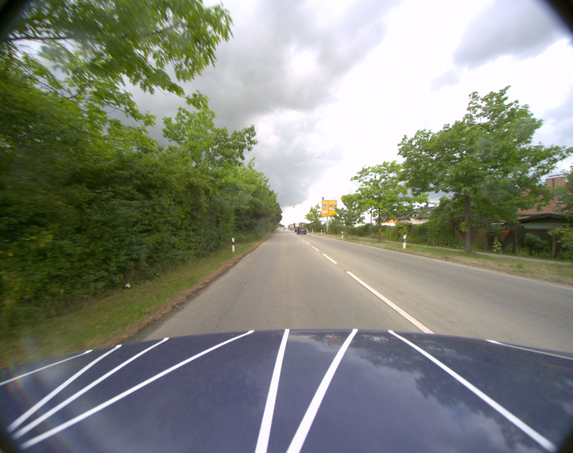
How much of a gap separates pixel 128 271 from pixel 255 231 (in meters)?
17.3

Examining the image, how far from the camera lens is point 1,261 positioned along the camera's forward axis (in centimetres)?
315

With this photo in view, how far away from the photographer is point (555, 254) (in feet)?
36.5

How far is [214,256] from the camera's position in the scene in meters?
11.3

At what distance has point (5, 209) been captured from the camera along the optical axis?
3.03 metres

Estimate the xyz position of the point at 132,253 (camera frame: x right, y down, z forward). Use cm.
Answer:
(-388, 62, 504)

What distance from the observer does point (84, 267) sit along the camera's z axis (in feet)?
13.5

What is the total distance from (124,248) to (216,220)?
7.93 m

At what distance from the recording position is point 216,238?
11.7 metres

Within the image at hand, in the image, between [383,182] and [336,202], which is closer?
[383,182]

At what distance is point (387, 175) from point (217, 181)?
16.6 meters

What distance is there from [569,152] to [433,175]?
4335 mm

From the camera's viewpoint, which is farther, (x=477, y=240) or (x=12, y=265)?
(x=477, y=240)

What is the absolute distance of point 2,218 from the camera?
299cm

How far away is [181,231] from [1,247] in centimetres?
476

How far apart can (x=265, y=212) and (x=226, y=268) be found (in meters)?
15.7

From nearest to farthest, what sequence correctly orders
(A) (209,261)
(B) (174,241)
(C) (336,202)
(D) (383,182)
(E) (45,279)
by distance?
(E) (45,279)
(B) (174,241)
(A) (209,261)
(D) (383,182)
(C) (336,202)

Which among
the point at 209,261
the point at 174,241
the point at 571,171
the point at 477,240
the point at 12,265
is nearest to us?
the point at 12,265

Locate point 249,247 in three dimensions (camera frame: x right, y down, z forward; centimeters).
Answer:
(-316, 152, 1660)

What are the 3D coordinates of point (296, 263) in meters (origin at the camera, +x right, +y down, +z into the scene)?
(0.40, 1.58, 9.22)

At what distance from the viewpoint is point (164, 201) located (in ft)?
21.7

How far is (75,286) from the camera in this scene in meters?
4.00

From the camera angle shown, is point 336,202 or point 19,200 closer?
point 19,200
